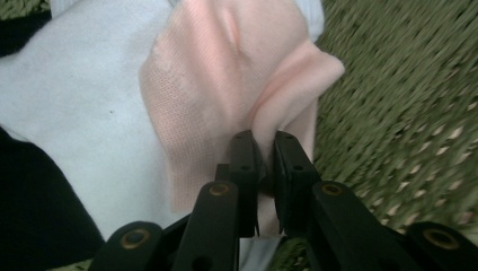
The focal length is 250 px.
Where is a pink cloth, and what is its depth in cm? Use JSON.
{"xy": [267, 67], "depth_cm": 9.6}
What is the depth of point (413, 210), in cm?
10.8
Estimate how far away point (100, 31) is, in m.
0.091
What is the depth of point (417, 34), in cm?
14.2
